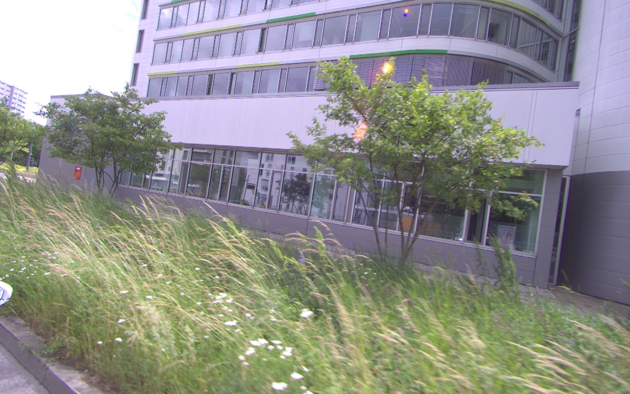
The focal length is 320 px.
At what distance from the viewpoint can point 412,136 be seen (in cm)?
502

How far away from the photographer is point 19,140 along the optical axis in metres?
15.1

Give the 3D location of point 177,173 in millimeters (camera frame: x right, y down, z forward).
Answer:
(-7790, -1752, 18173)

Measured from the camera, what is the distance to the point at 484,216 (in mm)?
10623

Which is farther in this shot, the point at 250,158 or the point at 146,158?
the point at 250,158

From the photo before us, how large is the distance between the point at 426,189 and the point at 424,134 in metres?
0.88

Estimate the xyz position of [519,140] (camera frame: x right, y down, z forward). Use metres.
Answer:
(3.22, -0.99, 5.12)

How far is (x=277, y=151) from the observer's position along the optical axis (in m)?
14.7

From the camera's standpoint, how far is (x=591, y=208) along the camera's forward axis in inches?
406

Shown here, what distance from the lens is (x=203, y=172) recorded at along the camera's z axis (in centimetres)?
2388

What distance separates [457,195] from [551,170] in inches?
229

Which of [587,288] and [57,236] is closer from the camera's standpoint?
[57,236]

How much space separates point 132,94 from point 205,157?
8.88m

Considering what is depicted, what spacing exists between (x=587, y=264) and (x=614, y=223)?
1.43 metres

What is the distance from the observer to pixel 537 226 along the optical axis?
9.89 metres

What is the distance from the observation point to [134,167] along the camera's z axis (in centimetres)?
968

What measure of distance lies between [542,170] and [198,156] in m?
15.9

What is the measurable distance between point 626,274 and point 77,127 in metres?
15.3

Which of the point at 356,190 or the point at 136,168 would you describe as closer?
the point at 356,190

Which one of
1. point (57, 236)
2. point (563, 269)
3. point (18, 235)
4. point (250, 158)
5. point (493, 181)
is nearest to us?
point (18, 235)

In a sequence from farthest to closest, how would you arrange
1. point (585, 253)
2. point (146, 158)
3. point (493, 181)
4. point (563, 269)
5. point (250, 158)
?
point (250, 158) → point (563, 269) → point (585, 253) → point (146, 158) → point (493, 181)

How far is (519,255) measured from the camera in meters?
10.2

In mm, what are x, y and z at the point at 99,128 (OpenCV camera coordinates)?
(-5640, -1933, 8404)
